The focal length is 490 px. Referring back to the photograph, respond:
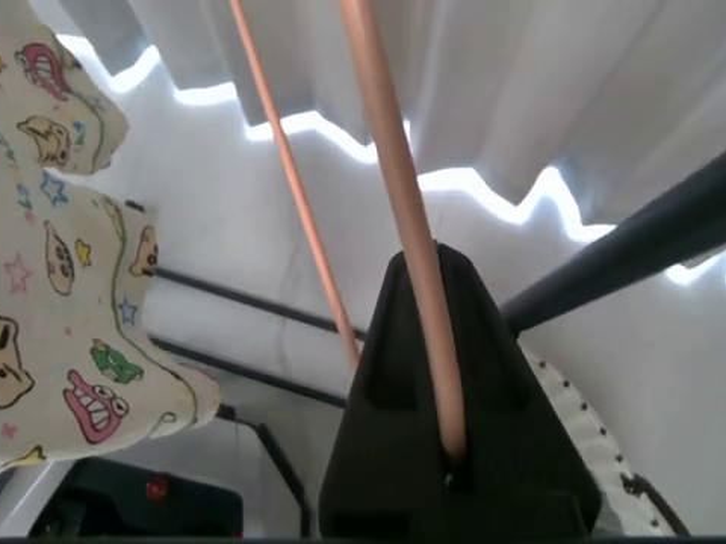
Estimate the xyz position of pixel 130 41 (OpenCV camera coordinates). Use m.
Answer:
(-0.516, -0.514, 1.103)

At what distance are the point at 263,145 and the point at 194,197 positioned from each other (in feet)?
0.648

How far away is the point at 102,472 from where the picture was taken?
2.568 ft

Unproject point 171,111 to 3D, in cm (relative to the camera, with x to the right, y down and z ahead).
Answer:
(-44.4, -37.5, 115.4)

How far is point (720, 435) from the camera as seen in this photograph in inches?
41.02

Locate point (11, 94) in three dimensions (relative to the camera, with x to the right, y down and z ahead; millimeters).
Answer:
(-240, -121, 341)

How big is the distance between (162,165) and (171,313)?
344mm

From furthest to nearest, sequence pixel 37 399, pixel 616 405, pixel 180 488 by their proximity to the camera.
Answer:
pixel 616 405 → pixel 180 488 → pixel 37 399

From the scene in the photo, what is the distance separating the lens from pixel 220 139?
1143 mm

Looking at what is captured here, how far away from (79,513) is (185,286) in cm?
48.1

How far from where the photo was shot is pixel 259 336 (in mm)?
1076

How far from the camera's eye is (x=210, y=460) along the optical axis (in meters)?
0.784

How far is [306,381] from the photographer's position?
1059 mm

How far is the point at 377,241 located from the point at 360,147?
0.733 ft

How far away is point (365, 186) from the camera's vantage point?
44.33 inches

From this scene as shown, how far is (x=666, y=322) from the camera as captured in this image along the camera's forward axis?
3.620 ft

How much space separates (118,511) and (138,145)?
0.780m

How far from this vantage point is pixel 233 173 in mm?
1135

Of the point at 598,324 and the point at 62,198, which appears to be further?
the point at 598,324

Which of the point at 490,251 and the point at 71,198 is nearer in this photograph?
the point at 71,198

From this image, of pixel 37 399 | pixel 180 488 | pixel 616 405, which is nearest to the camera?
pixel 37 399

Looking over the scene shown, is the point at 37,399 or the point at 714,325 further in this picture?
the point at 714,325

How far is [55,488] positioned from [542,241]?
1020mm
